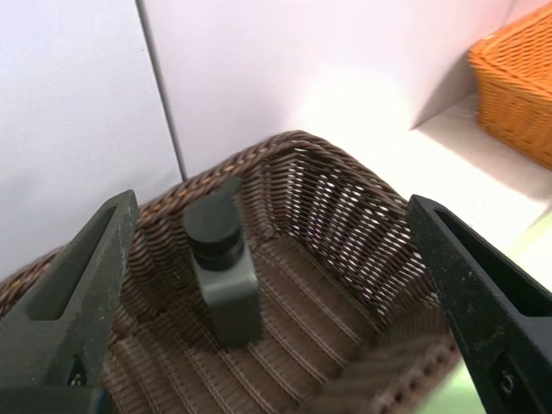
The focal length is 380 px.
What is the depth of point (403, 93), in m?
0.393
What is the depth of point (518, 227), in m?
0.368
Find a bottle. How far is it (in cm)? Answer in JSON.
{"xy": [221, 259], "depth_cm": 21.6}
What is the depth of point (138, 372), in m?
0.297
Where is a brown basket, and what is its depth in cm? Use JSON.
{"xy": [353, 354], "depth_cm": 29.4}
